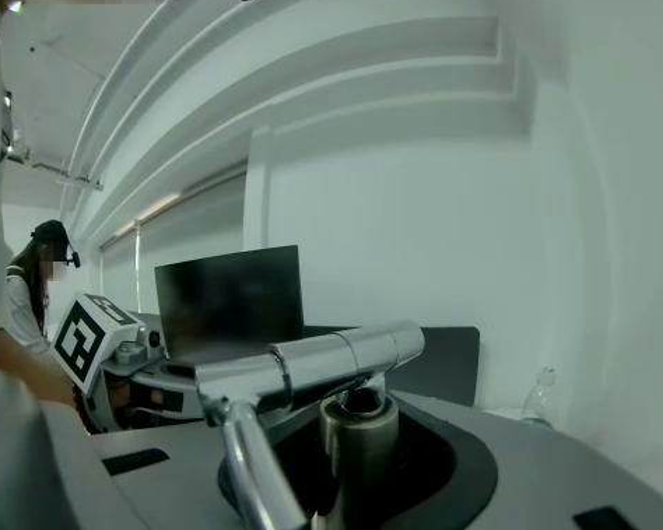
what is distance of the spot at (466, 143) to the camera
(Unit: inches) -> 19.1 inches
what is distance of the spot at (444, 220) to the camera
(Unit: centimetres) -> 50.3 centimetres
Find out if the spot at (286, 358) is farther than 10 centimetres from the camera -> no
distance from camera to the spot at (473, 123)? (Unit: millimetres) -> 478 millimetres
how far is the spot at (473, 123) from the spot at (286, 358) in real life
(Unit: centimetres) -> 74.2 centimetres
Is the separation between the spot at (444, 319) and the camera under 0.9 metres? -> yes
